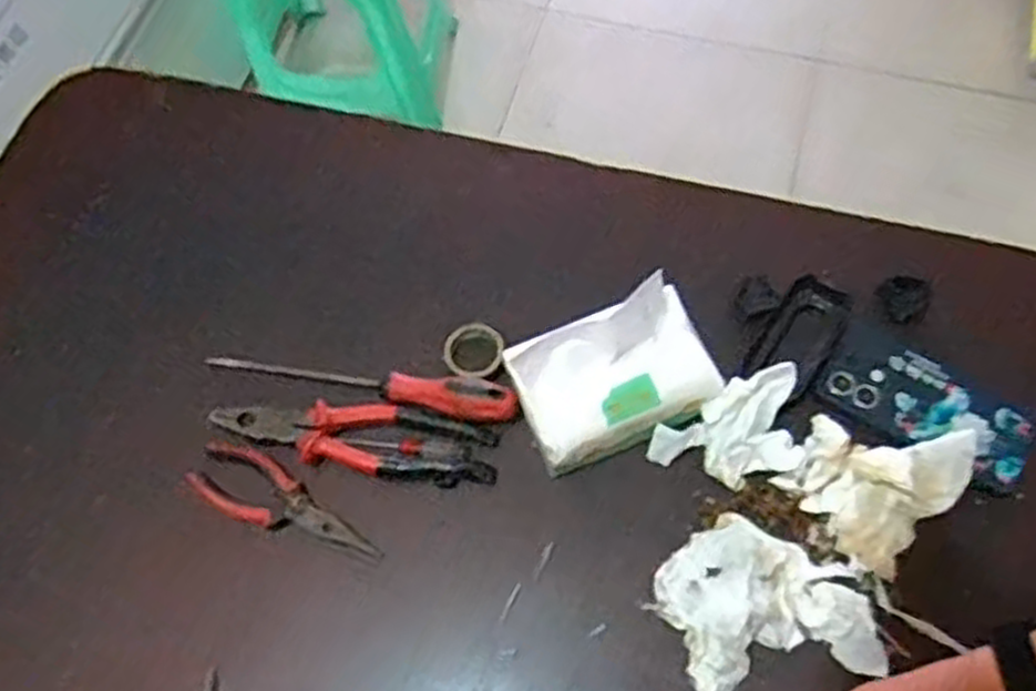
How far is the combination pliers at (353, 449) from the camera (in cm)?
64.5
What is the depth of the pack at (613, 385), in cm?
62.9
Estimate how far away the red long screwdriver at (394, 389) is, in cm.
66.3
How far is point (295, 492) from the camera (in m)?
0.62
